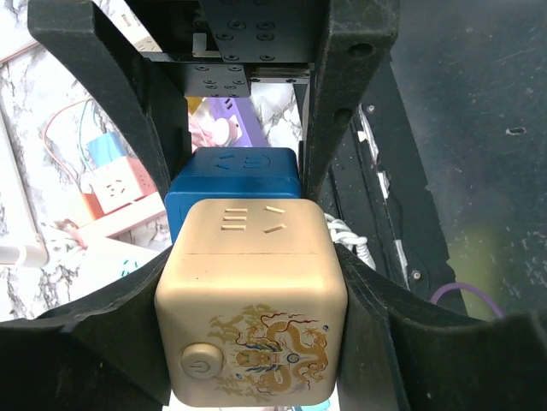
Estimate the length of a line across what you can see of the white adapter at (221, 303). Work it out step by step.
True size: about 5.4 cm
Endpoints: (155, 303), (346, 303)
Apparent size = 346 - 155 = 191 px
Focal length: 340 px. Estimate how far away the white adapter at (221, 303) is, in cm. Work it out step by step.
Depth = focal length * true size / apparent size = 340 * 5.4 / 191 = 9.6 cm
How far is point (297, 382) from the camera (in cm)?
10.9
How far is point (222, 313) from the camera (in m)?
0.095
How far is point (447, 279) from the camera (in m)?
0.426
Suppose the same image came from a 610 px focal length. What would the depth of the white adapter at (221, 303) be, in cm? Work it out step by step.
Depth = focal length * true size / apparent size = 610 * 5.4 / 191 = 17.2 cm
